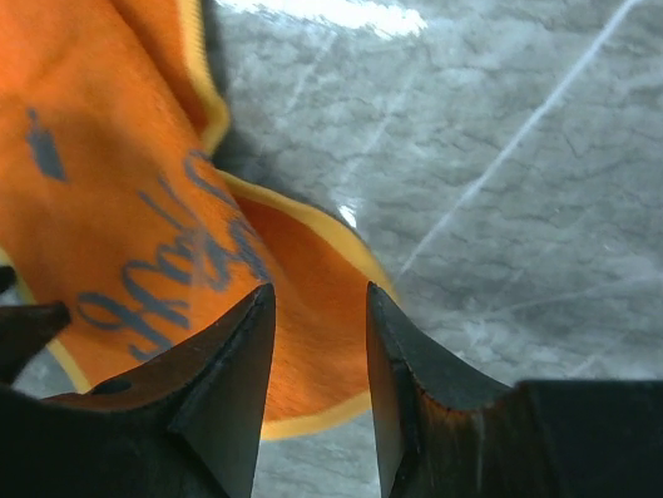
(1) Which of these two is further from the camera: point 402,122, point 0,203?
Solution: point 0,203
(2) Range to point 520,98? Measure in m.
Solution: 0.164
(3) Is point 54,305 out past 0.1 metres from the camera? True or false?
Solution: True.
